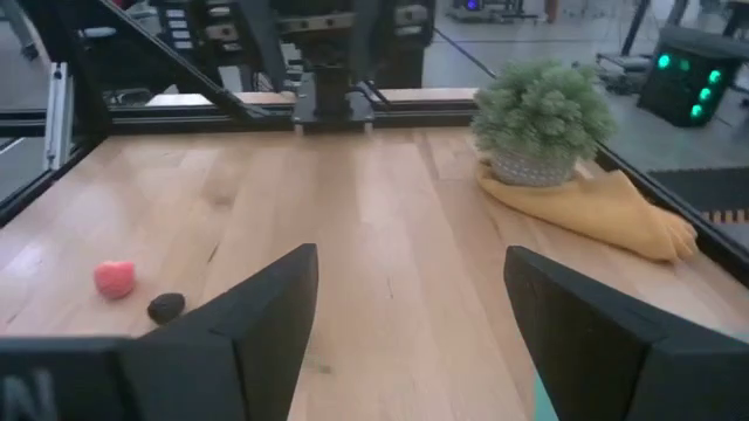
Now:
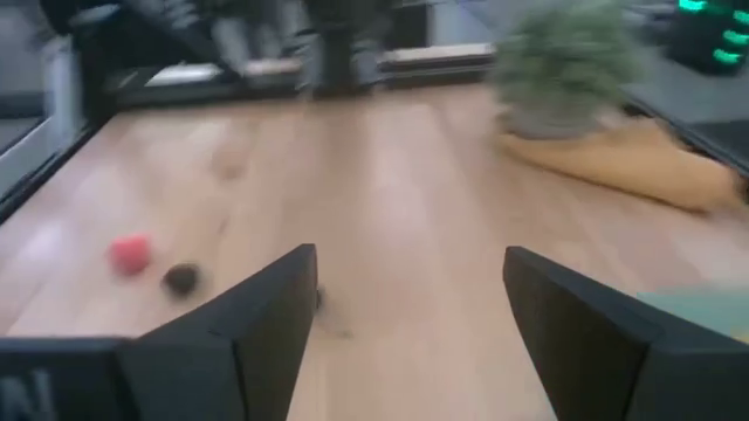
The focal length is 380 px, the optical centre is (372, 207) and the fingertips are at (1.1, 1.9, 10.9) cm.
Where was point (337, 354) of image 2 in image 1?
[319, 388]
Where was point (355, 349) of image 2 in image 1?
[336, 384]
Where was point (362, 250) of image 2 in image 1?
[346, 285]
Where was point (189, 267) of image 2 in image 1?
[176, 293]
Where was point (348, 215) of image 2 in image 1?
[334, 249]
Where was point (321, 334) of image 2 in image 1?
[304, 367]
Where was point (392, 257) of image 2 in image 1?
[375, 293]
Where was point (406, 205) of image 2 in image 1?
[391, 241]
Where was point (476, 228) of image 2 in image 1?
[456, 268]
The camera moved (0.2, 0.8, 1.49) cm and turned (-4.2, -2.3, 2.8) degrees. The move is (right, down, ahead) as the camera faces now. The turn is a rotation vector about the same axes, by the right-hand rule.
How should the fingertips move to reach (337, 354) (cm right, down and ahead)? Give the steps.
In image 1: (319, 388)
Lens distortion: small
Corrected for the turn = (319, 388) rotated by (4.2, 2.3, -2.8) degrees = (344, 356)
Shift in x = 344 − 337 = 7 px, too small to triangulate
Estimated depth ≈ 24.9 cm
Right of the camera ≈ -2.3 cm
Down from the camera ≈ 9.8 cm
From the fingertips = (right, down, depth) − fingertips = (-2.3, 9.8, 24.9) − (1.1, 1.9, 10.9) = (-3.4, 7.9, 14.0) cm
Between the fingers? no
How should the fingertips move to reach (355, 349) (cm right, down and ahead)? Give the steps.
In image 1: (336, 384)
Lens distortion: small
Corrected for the turn = (336, 384) rotated by (4.2, 2.3, -2.8) degrees = (360, 352)
Shift in x = 360 − 355 = 5 px, too small to triangulate
Estimated depth ≈ 25.2 cm
Right of the camera = (x − centre x) × depth / focal length = (355 − 372) × 25.2 / 380 = -1.1 cm
Down from the camera = (y − centre y) × depth / focal length = (349 − 207) × 25.2 / 380 = 9.4 cm
From the fingertips = (right, down, depth) − fingertips = (-1.1, 9.4, 25.2) − (1.1, 1.9, 10.9) = (-2.2, 7.5, 14.3) cm
Between the fingers? no
